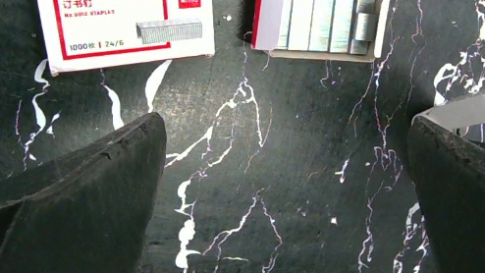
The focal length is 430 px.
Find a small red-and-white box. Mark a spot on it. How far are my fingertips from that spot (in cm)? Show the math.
Where the fingertips would meet: pixel (284, 125), depth ≈ 14.9 cm
Small red-and-white box: pixel (133, 19), depth ≈ 17.6 cm
Forward = object depth - fingertip depth = 17.6 - 14.9 = 2.7 cm
Right of the fingertips ≈ -6.4 cm
Down from the fingertips ≈ -4.1 cm
Distance = √(forward² + right² + down²) = √(2.7² + (-6.4)² + (-4.1)²) = 8.1 cm
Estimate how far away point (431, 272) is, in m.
0.339
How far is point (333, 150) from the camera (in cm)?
26.4
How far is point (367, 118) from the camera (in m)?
0.271
